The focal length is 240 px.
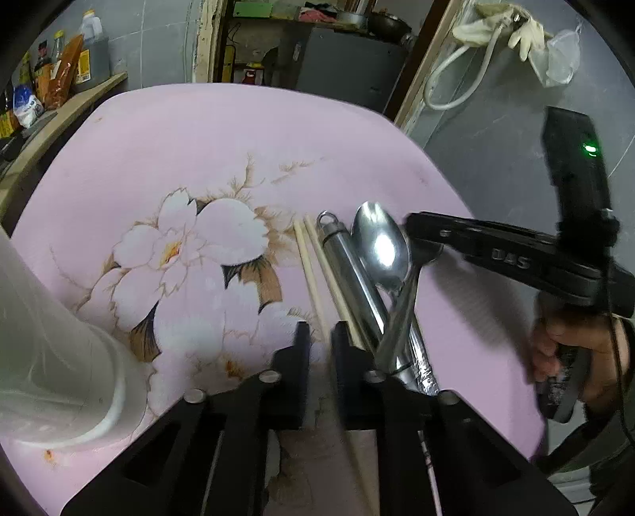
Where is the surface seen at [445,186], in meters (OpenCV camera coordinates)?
(0.147, -0.094, 0.243)

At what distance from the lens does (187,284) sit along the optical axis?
114 millimetres

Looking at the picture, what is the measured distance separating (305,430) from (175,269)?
0.348 feet

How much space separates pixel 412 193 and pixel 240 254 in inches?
6.54

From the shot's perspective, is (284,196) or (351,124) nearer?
(284,196)

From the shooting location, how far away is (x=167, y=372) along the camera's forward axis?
0.090 m

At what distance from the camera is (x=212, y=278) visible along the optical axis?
0.120 meters

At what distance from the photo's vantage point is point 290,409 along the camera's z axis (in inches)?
2.53

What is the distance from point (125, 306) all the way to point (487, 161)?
2.860 ft

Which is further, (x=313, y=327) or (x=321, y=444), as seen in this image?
(x=313, y=327)

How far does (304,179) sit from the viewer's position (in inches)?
7.14

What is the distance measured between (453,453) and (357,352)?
0.190 ft

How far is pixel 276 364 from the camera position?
8.5 centimetres

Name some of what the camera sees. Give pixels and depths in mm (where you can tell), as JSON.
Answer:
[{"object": "pink flowered table", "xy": [238, 151], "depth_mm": 179}, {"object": "white plastic cup", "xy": [60, 349]}, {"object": "steel spoon", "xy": [381, 242], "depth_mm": 142}]

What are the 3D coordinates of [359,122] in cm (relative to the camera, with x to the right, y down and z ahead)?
(5.4, -19.0, 27.5)

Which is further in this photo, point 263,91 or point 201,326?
point 263,91

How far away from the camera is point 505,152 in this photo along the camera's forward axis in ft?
1.661

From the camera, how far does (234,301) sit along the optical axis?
118 millimetres
